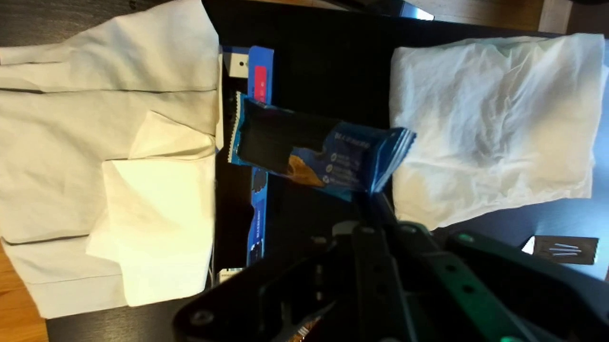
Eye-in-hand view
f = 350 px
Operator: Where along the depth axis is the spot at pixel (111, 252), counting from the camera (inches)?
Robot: 14.5 inches
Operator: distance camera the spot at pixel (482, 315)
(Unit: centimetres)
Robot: 7.7 centimetres
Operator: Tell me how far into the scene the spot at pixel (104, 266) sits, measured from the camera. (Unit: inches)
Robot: 14.8 inches
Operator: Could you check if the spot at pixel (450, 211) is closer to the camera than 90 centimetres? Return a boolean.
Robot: True
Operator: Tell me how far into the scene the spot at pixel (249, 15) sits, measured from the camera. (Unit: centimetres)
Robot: 38.4 centimetres
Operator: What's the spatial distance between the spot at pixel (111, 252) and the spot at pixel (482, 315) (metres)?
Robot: 0.383 metres
